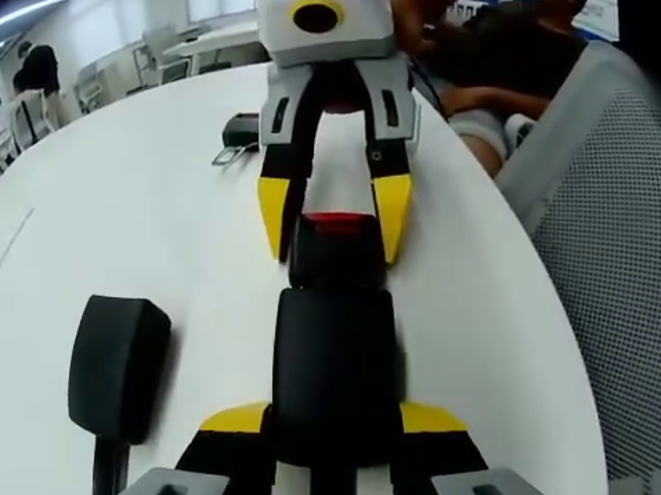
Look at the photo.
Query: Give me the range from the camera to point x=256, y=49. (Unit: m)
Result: Roughly 2.130 metres
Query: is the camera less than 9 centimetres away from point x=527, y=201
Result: No
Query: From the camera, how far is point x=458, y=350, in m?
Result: Roughly 0.132 metres
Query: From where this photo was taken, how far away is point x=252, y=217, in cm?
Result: Roughly 19.8 centimetres
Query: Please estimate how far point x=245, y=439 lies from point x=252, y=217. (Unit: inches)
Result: Roughly 5.9 inches
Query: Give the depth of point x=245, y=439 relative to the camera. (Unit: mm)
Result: Roughly 76 millimetres
